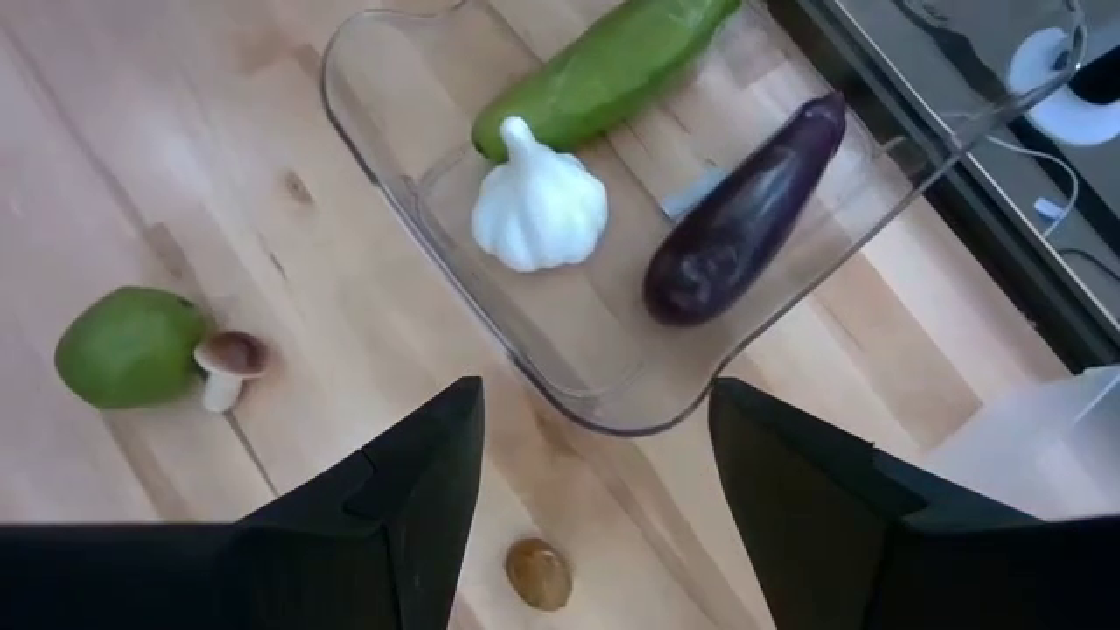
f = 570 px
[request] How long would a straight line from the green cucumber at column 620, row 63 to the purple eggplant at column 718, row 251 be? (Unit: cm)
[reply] 10 centimetres.
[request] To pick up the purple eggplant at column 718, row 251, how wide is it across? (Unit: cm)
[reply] 4 centimetres.
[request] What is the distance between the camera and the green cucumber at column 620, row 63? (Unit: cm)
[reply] 26 centimetres.
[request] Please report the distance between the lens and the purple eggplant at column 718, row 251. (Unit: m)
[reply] 0.25 metres.
